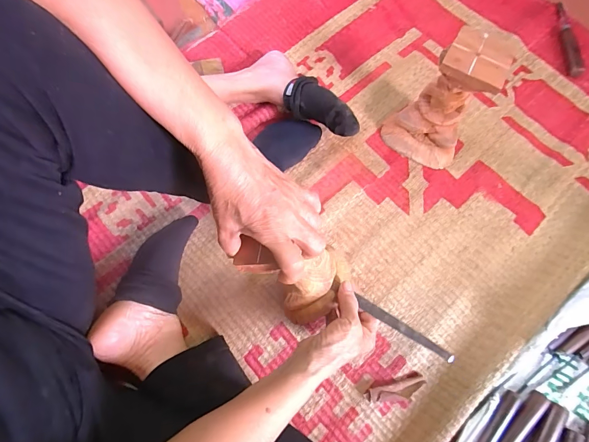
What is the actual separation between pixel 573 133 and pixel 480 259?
0.285m

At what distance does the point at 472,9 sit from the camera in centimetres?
68.0

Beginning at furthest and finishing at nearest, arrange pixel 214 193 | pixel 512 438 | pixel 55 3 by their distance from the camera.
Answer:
pixel 512 438
pixel 214 193
pixel 55 3

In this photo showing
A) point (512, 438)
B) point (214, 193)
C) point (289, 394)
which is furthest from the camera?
point (512, 438)

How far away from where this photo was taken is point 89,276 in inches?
15.34

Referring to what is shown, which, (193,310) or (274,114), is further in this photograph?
(274,114)

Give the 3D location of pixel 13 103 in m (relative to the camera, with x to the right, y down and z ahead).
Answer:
(-0.154, -0.065, 0.197)

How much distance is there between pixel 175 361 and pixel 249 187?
0.265m

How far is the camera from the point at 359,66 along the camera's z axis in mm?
640

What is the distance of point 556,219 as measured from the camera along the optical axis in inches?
22.00

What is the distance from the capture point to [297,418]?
1.546ft

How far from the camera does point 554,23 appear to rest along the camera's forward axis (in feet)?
2.182

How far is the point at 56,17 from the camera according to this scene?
0.762ft

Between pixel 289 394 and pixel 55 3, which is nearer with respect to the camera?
pixel 55 3

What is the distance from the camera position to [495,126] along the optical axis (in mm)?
611

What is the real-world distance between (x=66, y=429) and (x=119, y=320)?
0.451ft

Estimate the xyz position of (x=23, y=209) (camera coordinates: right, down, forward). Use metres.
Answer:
(-0.189, -0.008, 0.251)

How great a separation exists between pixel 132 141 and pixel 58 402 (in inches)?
9.23

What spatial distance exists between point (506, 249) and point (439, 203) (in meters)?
0.118

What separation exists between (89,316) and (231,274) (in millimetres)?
184

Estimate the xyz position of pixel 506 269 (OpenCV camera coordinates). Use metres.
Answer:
(0.315, 0.072, 0.534)

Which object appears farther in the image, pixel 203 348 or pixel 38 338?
pixel 203 348

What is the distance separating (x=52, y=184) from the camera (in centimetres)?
25.7
